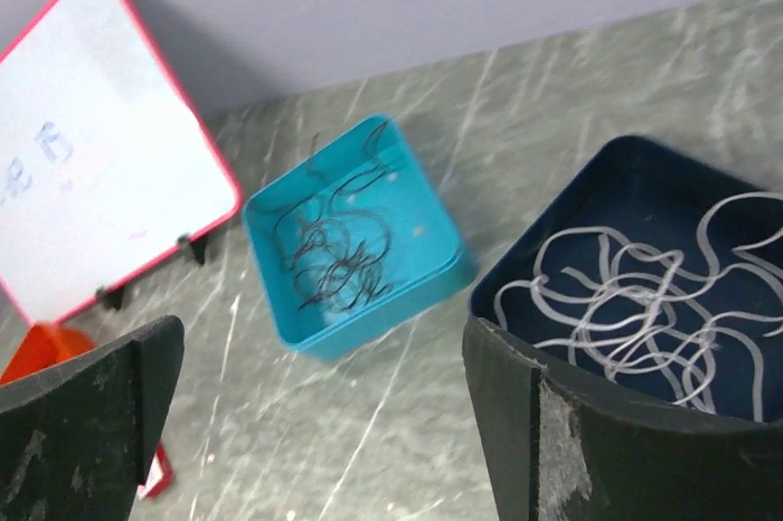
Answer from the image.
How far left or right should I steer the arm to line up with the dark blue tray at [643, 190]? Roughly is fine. Just about 25 centimeters right.
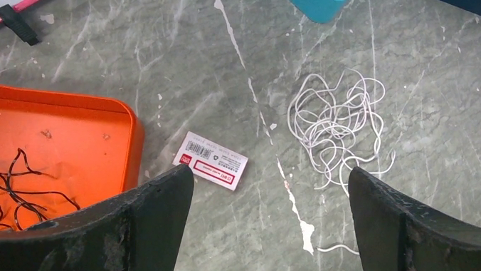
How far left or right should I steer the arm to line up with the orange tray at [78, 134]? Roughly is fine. Just about 20 centimeters left.
